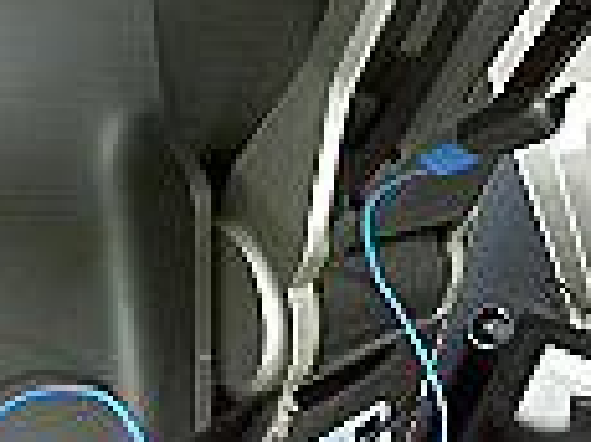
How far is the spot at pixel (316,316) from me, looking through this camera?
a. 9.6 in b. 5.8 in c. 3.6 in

a

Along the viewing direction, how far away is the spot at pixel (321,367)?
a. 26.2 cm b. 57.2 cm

a

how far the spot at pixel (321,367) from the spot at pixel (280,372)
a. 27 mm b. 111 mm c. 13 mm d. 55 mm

a

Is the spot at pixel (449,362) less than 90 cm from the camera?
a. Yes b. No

b

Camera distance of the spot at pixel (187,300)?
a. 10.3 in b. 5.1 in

a

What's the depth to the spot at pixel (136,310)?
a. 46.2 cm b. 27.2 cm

b

